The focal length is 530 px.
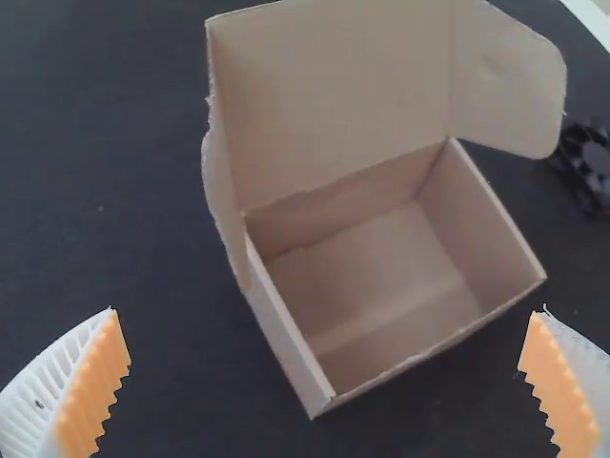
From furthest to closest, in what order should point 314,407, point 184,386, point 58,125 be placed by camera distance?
1. point 58,125
2. point 184,386
3. point 314,407

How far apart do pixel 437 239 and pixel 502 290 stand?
0.080 meters

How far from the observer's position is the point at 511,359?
40.0 centimetres

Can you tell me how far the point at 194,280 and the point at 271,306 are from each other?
107mm

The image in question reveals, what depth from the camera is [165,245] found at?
1.304ft

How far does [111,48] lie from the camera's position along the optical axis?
0.487 metres

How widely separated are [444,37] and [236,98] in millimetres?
138

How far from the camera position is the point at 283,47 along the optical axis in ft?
0.857

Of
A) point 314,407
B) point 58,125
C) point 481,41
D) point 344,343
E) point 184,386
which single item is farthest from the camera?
point 58,125

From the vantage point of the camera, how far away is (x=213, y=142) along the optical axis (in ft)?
0.680

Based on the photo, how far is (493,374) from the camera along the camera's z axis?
39.2cm

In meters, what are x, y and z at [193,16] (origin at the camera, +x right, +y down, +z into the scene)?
(-0.151, -0.248, 0.523)

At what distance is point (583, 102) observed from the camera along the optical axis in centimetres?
56.6

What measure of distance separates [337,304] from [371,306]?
2.6cm

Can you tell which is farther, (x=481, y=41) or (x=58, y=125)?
(x=58, y=125)

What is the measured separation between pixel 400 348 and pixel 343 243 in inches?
3.75

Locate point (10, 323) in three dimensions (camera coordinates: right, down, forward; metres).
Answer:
(-0.255, 0.069, 0.343)

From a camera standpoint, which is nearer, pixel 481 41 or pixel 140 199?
pixel 481 41

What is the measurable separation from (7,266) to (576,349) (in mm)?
416

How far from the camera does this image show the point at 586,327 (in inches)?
16.70

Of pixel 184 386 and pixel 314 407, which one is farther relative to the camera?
pixel 184 386

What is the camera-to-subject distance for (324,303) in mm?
395

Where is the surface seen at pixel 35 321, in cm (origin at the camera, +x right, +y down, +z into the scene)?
(-23.1, 6.5, 34.9)
